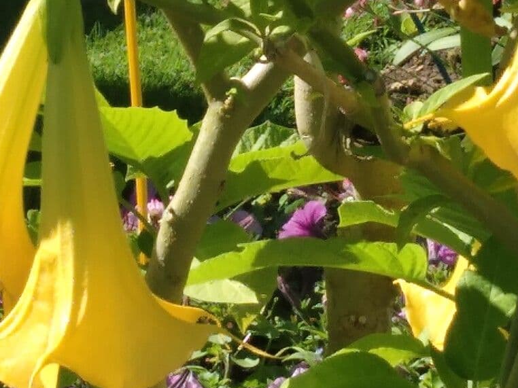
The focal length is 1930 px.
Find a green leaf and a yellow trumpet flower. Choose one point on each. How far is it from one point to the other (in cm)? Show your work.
Green leaf: pixel (313, 258), depth ≈ 114.8 cm
Yellow trumpet flower: pixel (83, 250), depth ≈ 88.0 cm
Offset in the image plane ≈ 12.3 cm
Depth offset = 114.8 - 88.0 = 26.8 cm
Total distance = √(offset in the image plane² + depth offset²) = √(12.3² + 26.8²) = 29.5 cm
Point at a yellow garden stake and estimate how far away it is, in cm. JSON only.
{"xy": [134, 91], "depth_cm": 135.3}
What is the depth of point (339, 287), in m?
1.452
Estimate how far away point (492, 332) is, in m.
1.157
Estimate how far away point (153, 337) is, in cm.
88.6
